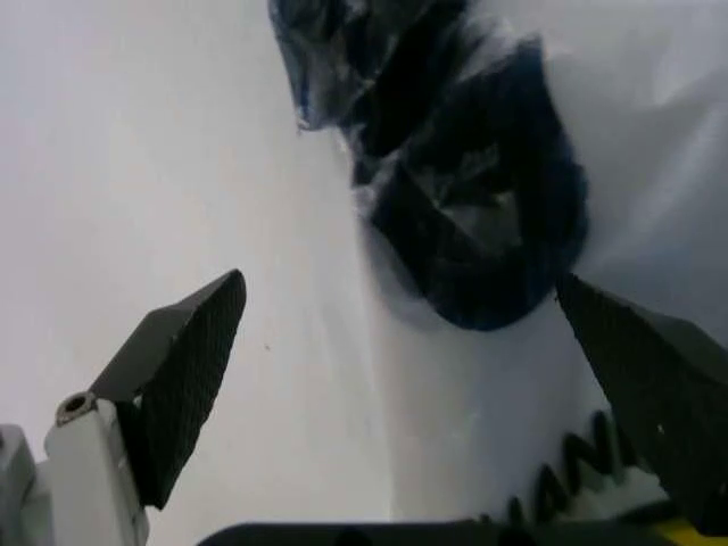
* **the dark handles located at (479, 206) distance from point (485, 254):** 12 millimetres
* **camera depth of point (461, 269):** 129 millimetres
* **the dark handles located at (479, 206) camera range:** 124 millimetres
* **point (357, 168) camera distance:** 134 millimetres
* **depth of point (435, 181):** 125 millimetres
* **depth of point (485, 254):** 126 millimetres
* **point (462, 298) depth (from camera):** 131 millimetres
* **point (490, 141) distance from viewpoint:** 116 millimetres
